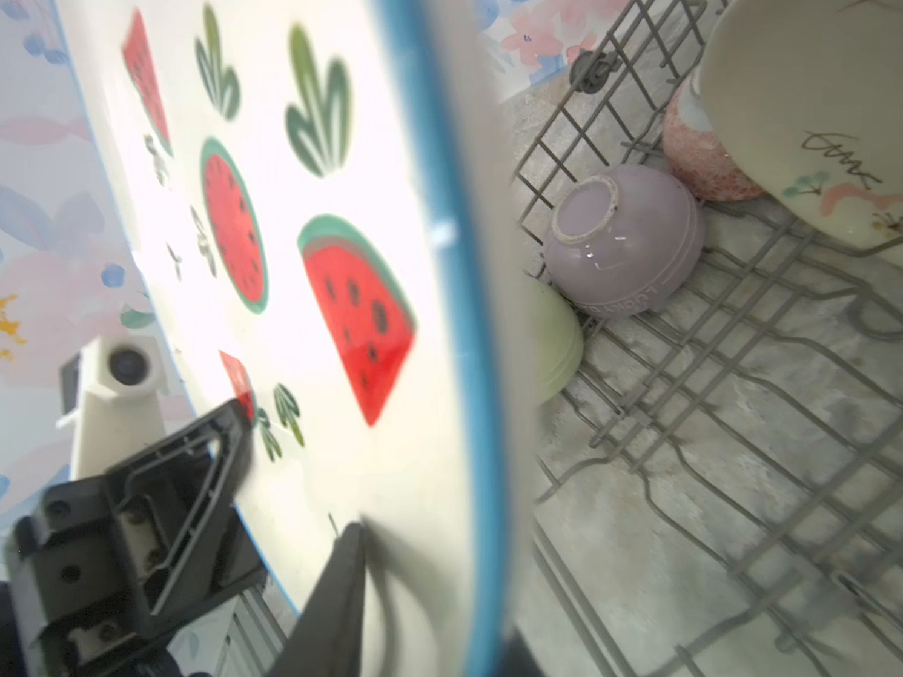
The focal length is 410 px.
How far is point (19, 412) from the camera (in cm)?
49.1
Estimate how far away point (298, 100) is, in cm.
6.3
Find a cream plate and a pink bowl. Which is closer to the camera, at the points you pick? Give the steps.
Cream plate: pixel (860, 60), depth: about 16.2 cm
Pink bowl: pixel (626, 236), depth: about 27.9 cm
Compare the depths: 16.2 < 27.9
Closer to the camera: cream plate
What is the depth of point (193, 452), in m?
0.172
